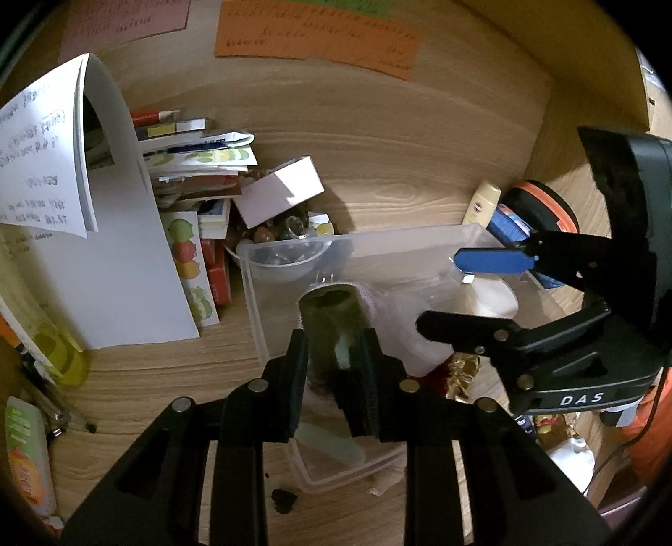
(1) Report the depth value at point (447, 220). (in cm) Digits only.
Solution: 39.0
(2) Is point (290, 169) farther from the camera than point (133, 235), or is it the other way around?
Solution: point (290, 169)
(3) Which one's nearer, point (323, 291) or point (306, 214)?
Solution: point (323, 291)
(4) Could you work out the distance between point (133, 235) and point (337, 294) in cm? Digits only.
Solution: 13.3
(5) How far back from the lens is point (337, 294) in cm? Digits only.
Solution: 15.7
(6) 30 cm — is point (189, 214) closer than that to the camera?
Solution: Yep
